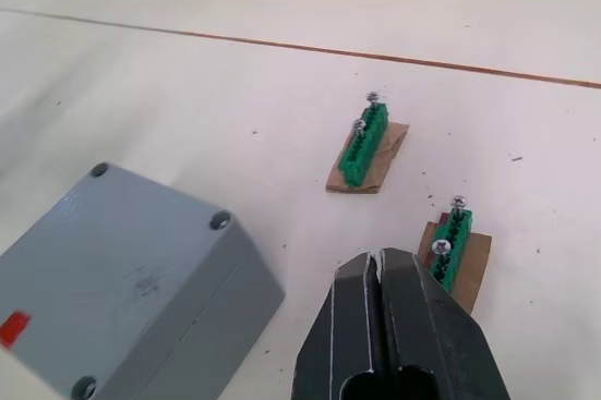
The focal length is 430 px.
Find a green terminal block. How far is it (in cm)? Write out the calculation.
Location: (360, 153)
Edges: (352, 138), (377, 149)
Apparent span = √((377 - 352)² + (149 - 138)²) = 27 px
Physical span ≈ 1.3 cm
Depth = focal length · physical span / apparent span = 430 · 1.3 / 27 = 20.7 cm
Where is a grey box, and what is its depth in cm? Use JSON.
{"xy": [139, 297], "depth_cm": 12.2}
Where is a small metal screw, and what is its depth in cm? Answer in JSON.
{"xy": [219, 221], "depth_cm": 13.7}
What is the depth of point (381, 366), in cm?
6.6
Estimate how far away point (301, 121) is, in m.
0.23
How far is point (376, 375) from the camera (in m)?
0.06
